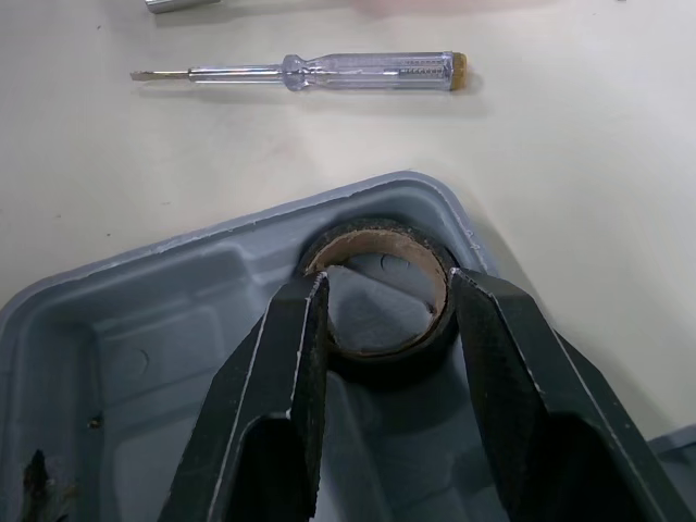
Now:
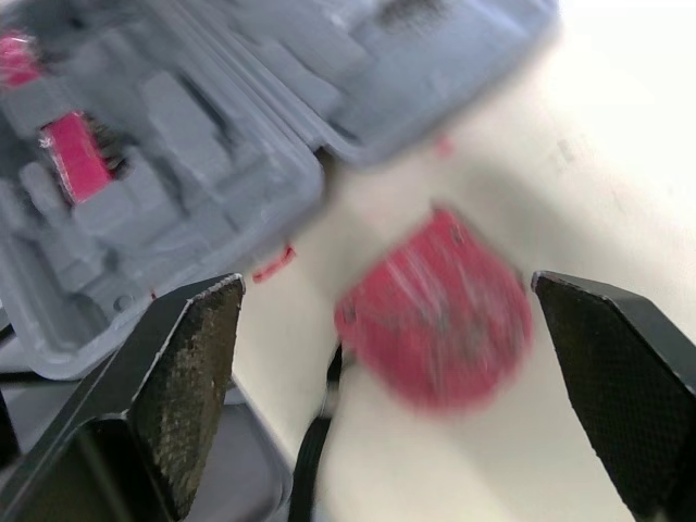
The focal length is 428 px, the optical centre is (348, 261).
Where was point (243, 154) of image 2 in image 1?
out of view
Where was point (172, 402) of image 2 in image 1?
on the gripper
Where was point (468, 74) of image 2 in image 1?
out of view
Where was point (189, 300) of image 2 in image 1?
on the gripper
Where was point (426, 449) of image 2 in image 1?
out of view
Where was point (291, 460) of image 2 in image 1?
out of view
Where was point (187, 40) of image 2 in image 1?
out of view
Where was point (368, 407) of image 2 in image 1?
out of view
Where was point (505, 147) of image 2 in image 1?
out of view
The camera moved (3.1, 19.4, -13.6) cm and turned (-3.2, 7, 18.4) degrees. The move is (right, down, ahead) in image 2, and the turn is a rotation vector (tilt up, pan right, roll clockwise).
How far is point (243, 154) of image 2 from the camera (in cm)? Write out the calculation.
Match in image 1: out of view, so can't triangulate
Depth by eye ≈ 18.1 cm
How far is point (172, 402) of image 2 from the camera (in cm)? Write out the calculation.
Match in image 1: it moves with the camera, so can't triangulate
Depth by eye ≈ 6.3 cm
